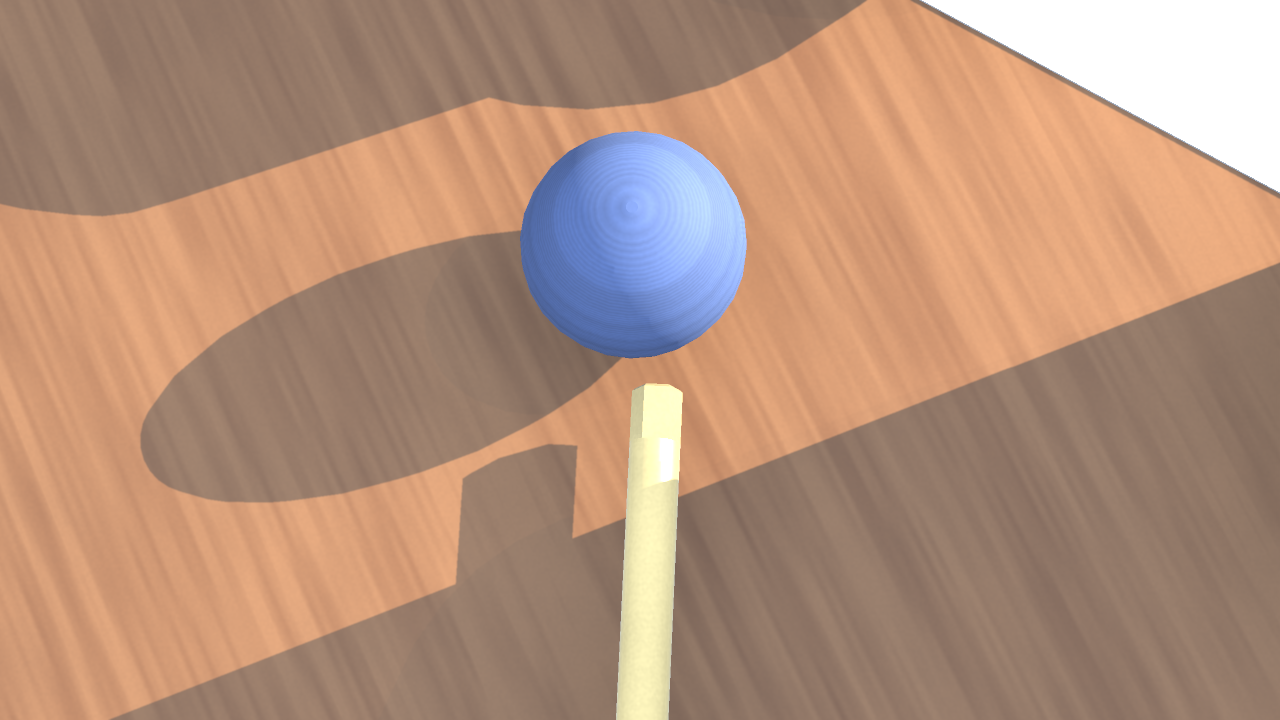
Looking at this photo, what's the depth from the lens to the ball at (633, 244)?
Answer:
The estimated depth of the ball at (633, 244) from the camera is 0.465m.
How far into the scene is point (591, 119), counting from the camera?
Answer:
Along the camera's viewing axis, point (591, 119) is 0.513m out.
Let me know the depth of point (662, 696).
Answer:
From the lens, point (662, 696) is about 0.467m away.
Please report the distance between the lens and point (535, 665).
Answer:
Point (535, 665) sits 0.484m from the camera.
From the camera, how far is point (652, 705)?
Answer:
Along the camera's viewing axis, point (652, 705) is 0.465m out.
